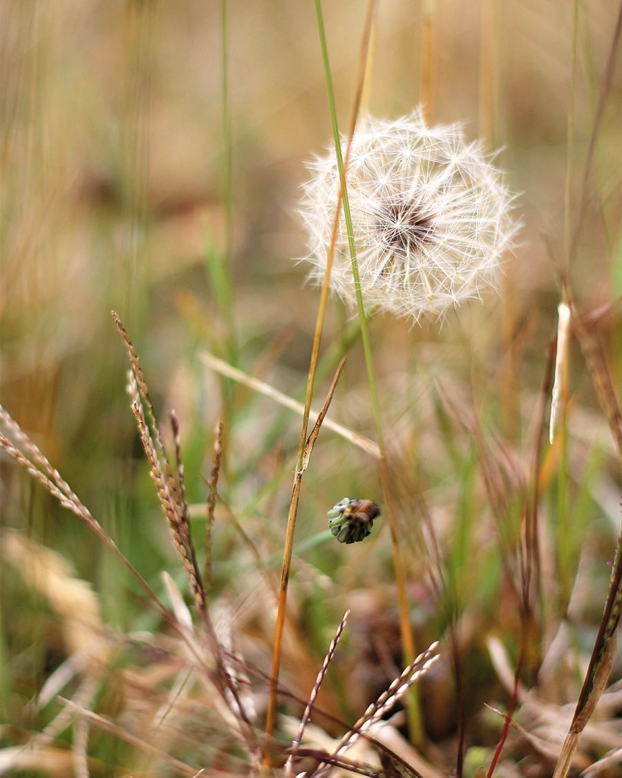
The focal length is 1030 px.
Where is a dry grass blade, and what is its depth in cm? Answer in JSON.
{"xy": [178, 520], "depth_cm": 18.9}
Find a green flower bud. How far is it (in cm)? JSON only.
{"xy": [352, 519], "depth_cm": 19.5}
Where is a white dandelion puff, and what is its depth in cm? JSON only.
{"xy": [410, 216], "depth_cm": 22.5}
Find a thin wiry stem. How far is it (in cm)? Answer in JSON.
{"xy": [288, 566], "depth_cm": 19.8}
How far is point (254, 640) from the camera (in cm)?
28.9
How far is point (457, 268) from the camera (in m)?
0.222
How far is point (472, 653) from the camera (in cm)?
27.8
